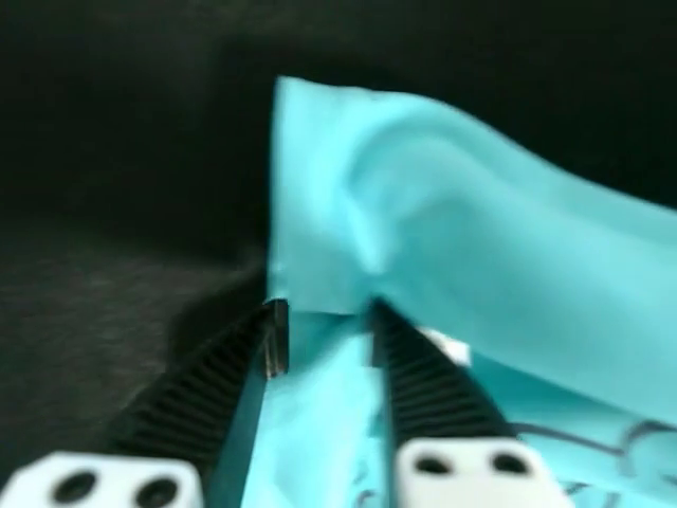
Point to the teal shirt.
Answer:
[477,254]

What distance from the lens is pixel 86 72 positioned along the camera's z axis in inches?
4.94

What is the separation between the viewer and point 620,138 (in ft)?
0.395

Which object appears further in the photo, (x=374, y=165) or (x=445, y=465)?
(x=374, y=165)

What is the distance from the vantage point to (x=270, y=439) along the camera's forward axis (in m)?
0.137

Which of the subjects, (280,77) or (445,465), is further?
(280,77)

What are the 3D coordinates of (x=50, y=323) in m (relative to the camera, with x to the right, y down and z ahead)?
(-0.082, 0.022, 0.143)

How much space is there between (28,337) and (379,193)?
0.113 metres

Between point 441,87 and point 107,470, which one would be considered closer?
point 107,470

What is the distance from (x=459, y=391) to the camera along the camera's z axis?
9.3 cm

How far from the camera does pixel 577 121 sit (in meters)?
0.120

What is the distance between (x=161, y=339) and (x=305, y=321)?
0.146 ft

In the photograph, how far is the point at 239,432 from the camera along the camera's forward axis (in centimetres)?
9.6

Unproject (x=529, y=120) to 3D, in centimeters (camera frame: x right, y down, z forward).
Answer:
(5.1, -3.2, 12.1)

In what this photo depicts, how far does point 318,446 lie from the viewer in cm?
13.7

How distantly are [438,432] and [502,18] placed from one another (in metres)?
0.095

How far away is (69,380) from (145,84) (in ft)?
0.301

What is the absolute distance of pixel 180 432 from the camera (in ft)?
0.276
